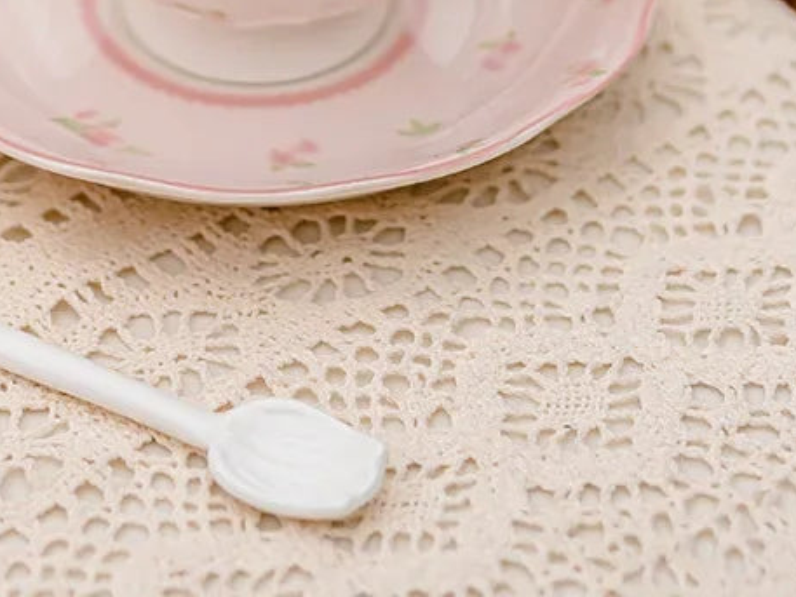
Now find how far the cup foot located at <246, 42> is from the white saucer located at <234, 141>. Report lengths in inches.
=> About 0.9 in.
Actual length of the cup foot located at <246, 42>, please. Report lengths in inches.
=> About 1.8 in.
